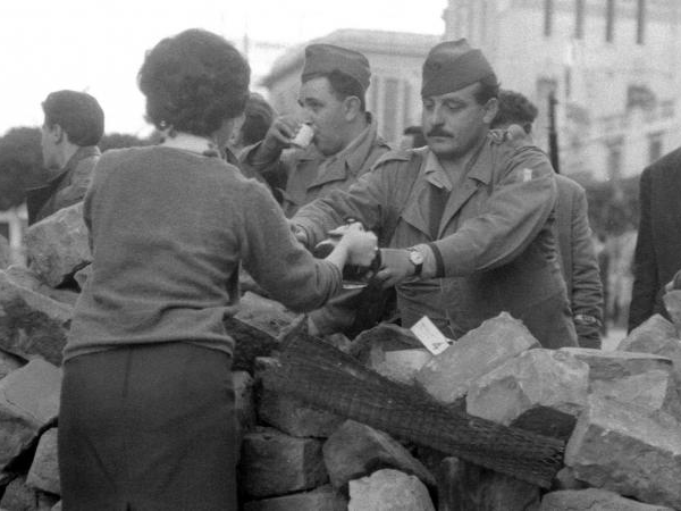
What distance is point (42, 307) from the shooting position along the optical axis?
505 cm

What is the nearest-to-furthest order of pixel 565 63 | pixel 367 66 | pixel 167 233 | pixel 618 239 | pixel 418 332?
pixel 167 233 → pixel 418 332 → pixel 367 66 → pixel 618 239 → pixel 565 63

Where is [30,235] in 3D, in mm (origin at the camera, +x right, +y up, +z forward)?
(-951, 61, 5163)

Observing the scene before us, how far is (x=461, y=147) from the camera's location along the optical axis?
16.2 feet

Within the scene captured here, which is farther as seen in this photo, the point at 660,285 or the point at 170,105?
the point at 660,285

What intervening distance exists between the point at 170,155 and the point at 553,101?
6.57m

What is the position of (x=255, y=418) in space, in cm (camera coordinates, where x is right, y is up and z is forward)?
(-22, -43, 446)

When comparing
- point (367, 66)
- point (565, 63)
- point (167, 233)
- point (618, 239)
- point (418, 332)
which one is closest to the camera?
point (167, 233)

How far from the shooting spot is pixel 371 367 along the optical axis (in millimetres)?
4507

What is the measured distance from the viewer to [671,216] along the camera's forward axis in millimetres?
6469

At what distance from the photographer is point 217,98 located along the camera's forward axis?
3.94 meters

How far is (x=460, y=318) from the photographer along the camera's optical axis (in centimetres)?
505

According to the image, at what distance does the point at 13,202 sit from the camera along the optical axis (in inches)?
1355

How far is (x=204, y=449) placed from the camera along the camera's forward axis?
384 cm

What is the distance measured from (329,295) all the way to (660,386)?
3.14 ft

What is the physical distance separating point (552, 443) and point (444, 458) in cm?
34

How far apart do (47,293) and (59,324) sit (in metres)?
0.22

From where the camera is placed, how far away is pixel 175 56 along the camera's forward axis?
3924 millimetres

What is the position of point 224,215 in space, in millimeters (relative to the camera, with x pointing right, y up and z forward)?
(-266, 92, 3841)

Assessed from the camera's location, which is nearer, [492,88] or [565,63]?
[492,88]

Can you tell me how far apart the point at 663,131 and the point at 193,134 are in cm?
4774

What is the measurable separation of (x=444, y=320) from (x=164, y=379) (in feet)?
4.93

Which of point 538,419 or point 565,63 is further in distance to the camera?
point 565,63
